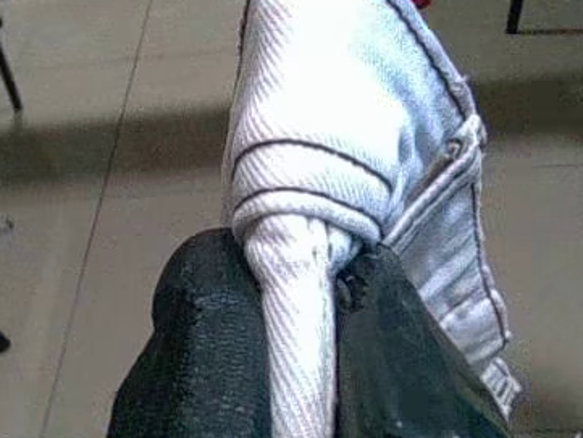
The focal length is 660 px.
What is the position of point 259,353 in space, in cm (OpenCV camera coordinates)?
(-0.3, 1.3, 6.6)

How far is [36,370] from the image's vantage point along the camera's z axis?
3.357ft

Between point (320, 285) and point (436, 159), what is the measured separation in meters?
0.038

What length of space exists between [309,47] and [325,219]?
0.074 feet

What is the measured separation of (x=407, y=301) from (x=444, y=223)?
0.134 feet

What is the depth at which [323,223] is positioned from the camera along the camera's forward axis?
0.075 meters

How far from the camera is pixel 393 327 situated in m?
0.069

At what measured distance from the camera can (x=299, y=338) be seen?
0.069 metres

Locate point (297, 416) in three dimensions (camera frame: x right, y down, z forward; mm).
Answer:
(1, 20, 67)

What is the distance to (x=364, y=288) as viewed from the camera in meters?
0.074

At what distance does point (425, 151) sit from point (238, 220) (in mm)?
35

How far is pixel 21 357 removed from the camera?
3.403 feet

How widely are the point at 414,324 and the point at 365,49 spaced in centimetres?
3.6

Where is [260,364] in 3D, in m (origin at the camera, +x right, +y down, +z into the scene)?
(-0.003, 0.014, 0.065)

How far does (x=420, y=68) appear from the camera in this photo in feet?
0.310

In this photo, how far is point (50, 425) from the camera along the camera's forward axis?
96.1cm

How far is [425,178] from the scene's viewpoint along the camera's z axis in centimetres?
9.9
